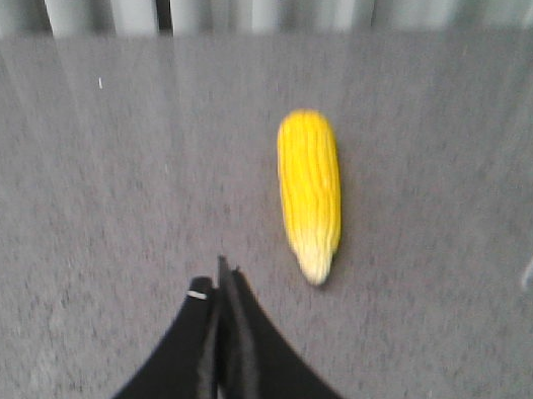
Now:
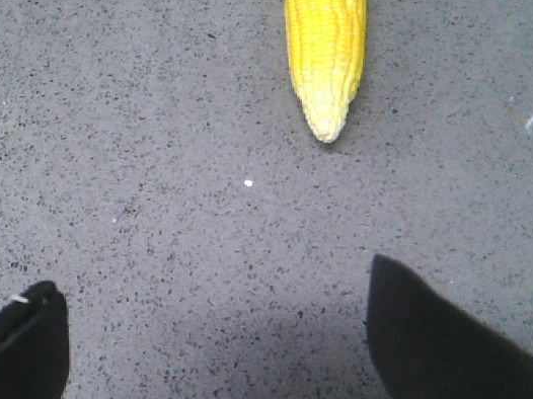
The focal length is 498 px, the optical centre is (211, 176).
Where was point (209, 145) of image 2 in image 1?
hidden
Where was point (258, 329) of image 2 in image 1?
out of view
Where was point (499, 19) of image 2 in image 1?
[446, 192]
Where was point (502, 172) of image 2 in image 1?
[462, 305]
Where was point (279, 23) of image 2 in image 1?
[277, 199]
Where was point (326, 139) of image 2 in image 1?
[317, 281]
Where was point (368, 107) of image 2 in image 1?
[350, 259]
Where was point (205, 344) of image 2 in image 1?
out of view
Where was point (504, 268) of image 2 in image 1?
[473, 382]
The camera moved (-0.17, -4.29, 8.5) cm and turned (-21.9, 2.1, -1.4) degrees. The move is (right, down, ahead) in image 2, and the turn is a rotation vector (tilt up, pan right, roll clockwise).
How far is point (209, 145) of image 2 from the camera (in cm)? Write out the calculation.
Same point in image 1: hidden, so can't triangulate
Estimated depth ≈ 29.4 cm
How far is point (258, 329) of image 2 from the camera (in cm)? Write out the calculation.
Same point in image 1: out of view, so can't triangulate
Estimated depth ≈ 24.4 cm
